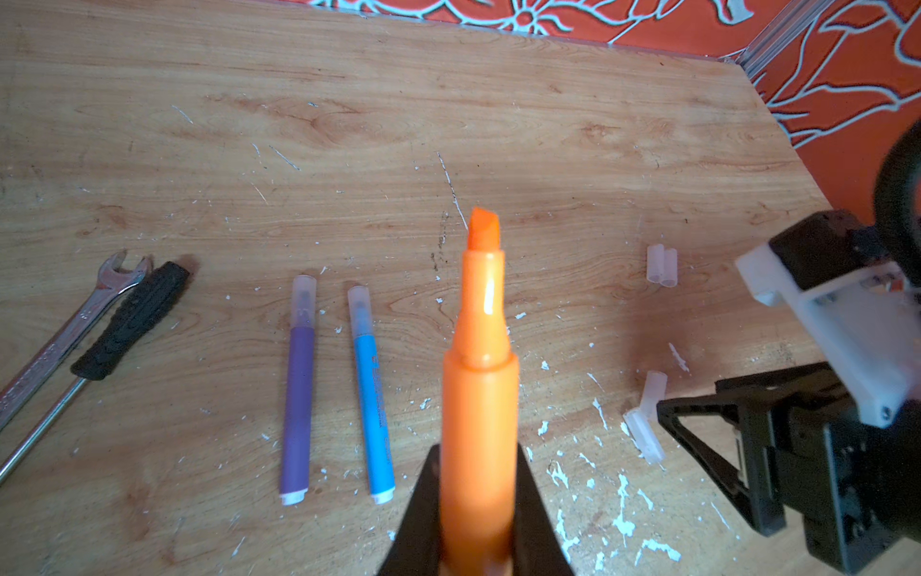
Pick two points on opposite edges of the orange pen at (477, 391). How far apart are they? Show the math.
Physical size: about 1.4 cm
Edges: (443, 391), (517, 393)
Size in pixels = sqrt((517 - 443)^2 + (393 - 391)^2) = 74 px
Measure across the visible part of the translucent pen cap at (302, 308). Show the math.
Physical size: about 3.6 cm
Edges: (301, 327), (304, 275)
Size in pixels = sqrt((304 - 301)^2 + (327 - 275)^2) = 52 px
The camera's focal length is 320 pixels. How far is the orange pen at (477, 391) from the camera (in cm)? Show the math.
Distance = focal length * physical size / size in pixels = 320 * 1.4 / 74 = 6.1 cm
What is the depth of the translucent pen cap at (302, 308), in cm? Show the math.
Distance = focal length * physical size / size in pixels = 320 * 3.6 / 52 = 22.2 cm
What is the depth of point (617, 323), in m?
0.30
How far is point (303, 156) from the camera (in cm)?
28.8
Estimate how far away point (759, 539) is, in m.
0.26
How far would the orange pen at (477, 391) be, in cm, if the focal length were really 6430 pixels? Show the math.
Distance = focal length * physical size / size in pixels = 6430 * 1.4 / 74 = 121.6 cm
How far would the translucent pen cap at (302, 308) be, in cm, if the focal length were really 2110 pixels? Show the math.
Distance = focal length * physical size / size in pixels = 2110 * 3.6 / 52 = 146.1 cm
